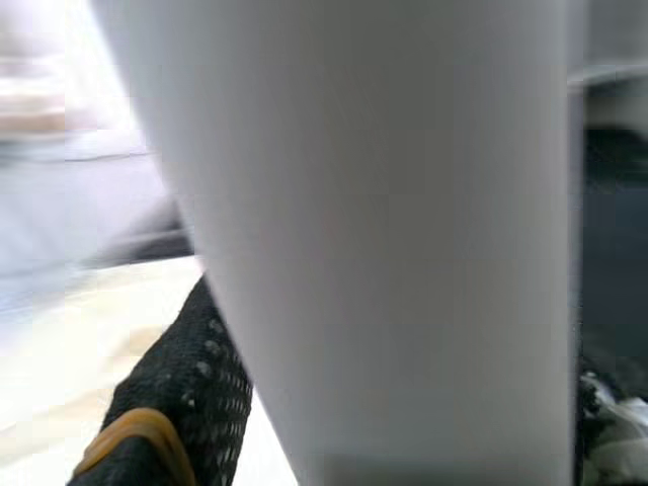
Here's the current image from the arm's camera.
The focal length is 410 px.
please estimate depth for the spot at <345, 198>
Measure in metres. A rough figure will do.
Answer:
Looks like 0.05 m.
Does the camera see the spot at <177, 343> from a shorter distance than the spot at <409, 148>? Answer yes or no.
Answer:
No.
need distance the spot at <319, 145> to the spot at <409, 148>
Measure in metres. A rough figure will do.
Answer:
I get 0.01 m.
